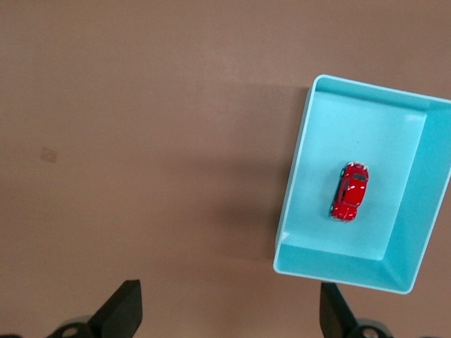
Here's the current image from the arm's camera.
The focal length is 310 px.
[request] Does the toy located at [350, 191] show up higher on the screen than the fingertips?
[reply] yes
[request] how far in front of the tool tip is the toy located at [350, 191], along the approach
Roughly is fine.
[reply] 37cm
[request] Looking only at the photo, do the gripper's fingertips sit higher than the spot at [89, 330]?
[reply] yes
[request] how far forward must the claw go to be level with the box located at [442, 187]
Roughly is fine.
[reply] 31cm
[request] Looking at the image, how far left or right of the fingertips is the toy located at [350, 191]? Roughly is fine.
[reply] right 18cm
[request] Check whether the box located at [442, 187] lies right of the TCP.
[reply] yes
